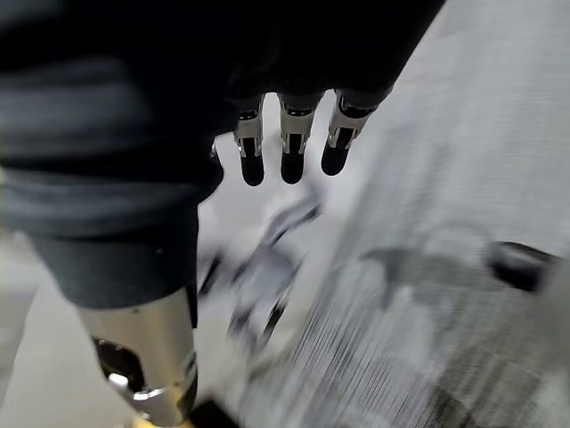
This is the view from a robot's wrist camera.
Input: How far does point (x=538, y=199) lie from the point of view of this shot (inches)? Round it.
Output: 16 inches
Input: If I'm looking through this camera, how far away is point (x=176, y=378) (inches)? Round it.
Output: 3 inches
Input: what depth is point (x=340, y=342) at
[inches] Round it.
Output: 21 inches
